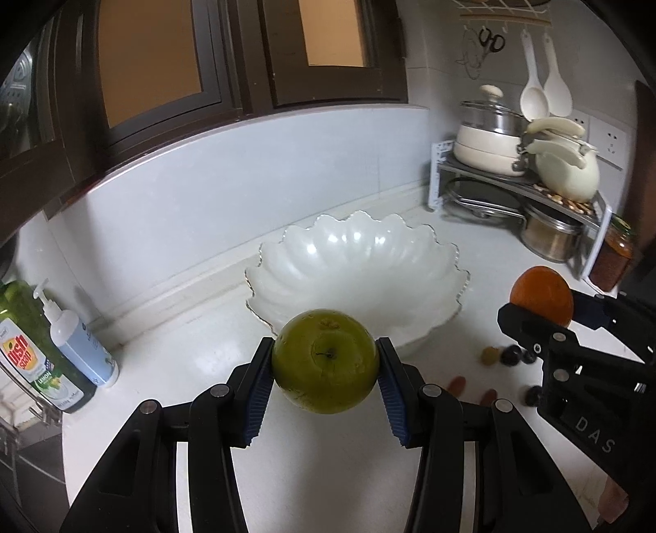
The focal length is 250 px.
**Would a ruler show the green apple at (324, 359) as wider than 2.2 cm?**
Yep

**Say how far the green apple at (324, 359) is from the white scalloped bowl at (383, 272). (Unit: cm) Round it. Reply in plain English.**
The green apple at (324, 359) and the white scalloped bowl at (383, 272) are 31 cm apart.

